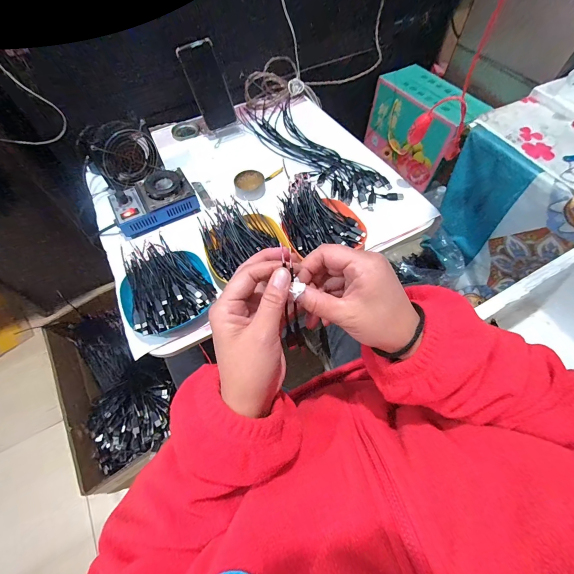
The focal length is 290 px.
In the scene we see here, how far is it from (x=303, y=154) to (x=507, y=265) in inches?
24.13

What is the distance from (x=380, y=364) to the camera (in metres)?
0.281

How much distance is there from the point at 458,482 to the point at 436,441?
0.161 ft

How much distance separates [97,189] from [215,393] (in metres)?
0.588

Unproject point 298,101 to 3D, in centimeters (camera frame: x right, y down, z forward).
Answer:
(3.1, -49.0, 77.1)

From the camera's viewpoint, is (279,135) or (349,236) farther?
(279,135)

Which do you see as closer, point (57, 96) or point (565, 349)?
point (57, 96)

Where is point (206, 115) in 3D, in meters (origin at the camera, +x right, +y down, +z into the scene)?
(-0.189, -0.402, 0.685)

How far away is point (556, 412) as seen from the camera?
257mm

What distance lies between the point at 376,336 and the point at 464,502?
12.8 centimetres

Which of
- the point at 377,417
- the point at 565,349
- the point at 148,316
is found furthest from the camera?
the point at 565,349

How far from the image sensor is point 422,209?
57.7cm

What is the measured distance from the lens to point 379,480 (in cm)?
23.4

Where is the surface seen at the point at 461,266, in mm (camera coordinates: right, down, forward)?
(449, -52, 751)

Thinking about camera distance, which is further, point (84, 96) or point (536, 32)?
point (536, 32)

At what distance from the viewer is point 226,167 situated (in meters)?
0.660

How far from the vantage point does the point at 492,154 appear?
65.6 centimetres

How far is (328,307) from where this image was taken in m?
0.246

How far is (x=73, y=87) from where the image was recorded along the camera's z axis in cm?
61.4

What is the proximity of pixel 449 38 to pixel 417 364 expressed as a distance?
3.649 ft

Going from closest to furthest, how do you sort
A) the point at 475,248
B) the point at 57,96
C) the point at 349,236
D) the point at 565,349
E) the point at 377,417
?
the point at 377,417 → the point at 349,236 → the point at 57,96 → the point at 565,349 → the point at 475,248

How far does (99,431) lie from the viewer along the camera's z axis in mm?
638

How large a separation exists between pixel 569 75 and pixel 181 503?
41.74 inches
